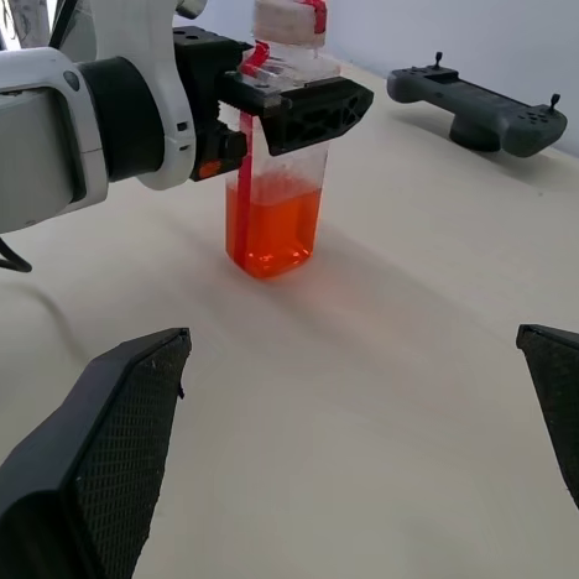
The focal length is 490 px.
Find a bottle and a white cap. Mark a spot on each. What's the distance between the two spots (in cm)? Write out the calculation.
Bottle: at (272, 201), depth ~ 29.7 cm
White cap: at (283, 21), depth ~ 24.4 cm
Difference in the image plane ~ 8.2 cm
Depth difference = 29.7 - 24.4 = 5.3 cm
Distance = sqrt(difference in the image plane**2 + depth difference**2) = sqrt(8.2**2 + 5.3**2) = 9.8 cm
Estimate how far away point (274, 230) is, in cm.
31.1
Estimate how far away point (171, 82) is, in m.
0.209
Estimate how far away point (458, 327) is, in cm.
30.5
